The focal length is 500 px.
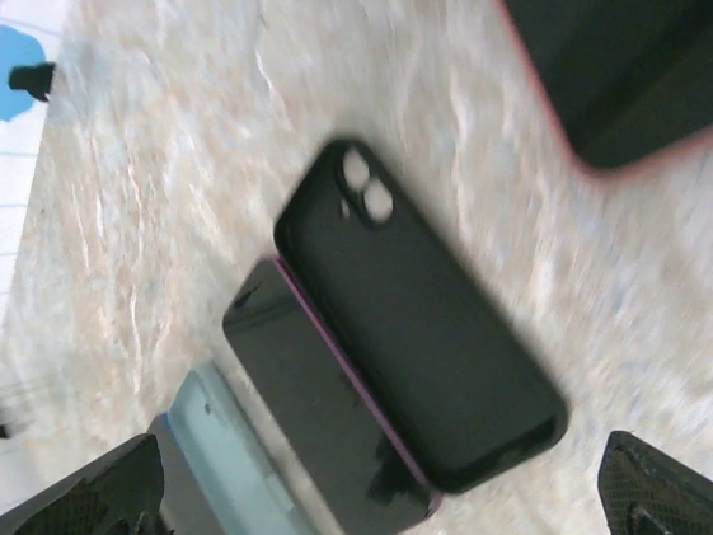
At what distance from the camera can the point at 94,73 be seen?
37.4 centimetres

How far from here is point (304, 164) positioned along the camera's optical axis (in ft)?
0.793

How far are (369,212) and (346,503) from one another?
14.4 centimetres

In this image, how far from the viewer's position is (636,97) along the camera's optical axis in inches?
5.39

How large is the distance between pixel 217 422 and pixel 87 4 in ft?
1.027

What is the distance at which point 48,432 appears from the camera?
1.918 feet

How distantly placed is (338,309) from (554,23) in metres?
0.145

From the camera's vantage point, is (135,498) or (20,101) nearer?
(135,498)

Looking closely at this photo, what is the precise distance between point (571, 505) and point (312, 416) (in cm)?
12.5

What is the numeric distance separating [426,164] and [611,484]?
0.137 metres

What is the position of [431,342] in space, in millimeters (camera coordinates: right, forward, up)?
(31, 204, -31)

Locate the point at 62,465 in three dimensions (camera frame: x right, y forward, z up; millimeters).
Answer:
(-335, 567, -226)

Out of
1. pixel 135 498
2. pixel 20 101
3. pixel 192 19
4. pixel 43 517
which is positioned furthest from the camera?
pixel 20 101

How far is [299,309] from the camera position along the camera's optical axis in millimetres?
241

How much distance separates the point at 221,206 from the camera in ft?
0.956

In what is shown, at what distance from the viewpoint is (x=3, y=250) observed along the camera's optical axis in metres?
0.563

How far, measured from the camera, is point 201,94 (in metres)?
0.289

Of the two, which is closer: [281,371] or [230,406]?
[281,371]

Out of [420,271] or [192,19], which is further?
[192,19]

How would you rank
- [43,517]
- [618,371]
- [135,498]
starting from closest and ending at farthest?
1. [43,517]
2. [135,498]
3. [618,371]

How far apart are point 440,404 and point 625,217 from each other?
4.03 inches

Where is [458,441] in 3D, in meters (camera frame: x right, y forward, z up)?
(0.042, 0.201, -0.072)

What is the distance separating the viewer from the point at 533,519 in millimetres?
186
